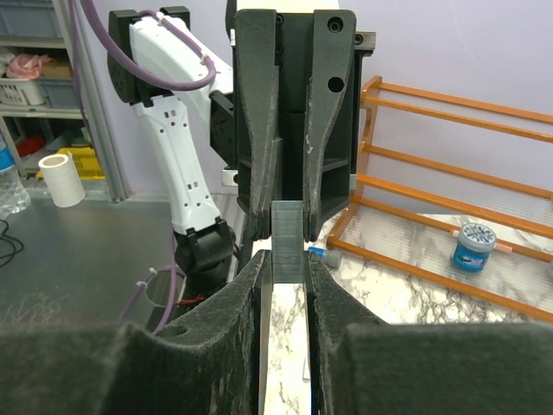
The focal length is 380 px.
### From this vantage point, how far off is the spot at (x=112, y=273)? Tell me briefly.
Somewhere near 698 millimeters.

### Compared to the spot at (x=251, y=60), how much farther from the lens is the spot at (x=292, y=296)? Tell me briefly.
by 475 millimeters

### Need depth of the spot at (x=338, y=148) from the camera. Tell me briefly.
I'd say 200 millimeters.

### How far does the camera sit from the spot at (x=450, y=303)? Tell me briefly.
642 millimeters from the camera.

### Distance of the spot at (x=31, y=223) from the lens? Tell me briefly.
Approximately 815 millimeters.

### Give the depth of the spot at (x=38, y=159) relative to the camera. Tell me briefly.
Estimated at 2532 millimeters.

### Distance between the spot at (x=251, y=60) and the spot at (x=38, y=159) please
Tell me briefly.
It comes to 2812 millimeters.

